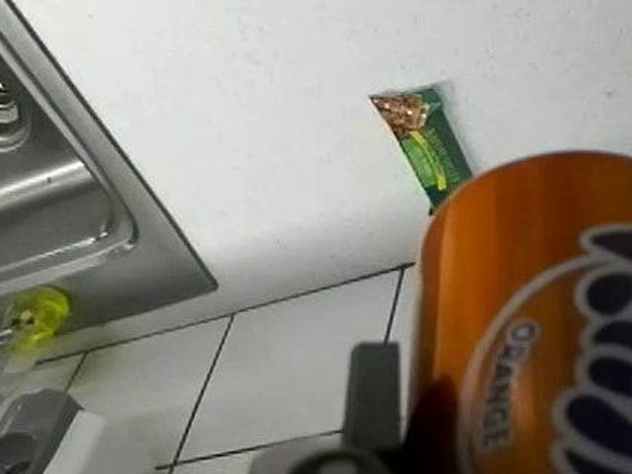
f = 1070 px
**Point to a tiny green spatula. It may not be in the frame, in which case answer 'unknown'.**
unknown

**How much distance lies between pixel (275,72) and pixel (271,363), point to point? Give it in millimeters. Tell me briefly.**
approx 275 millimeters

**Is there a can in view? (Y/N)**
Y

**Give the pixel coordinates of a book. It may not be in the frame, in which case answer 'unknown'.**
unknown

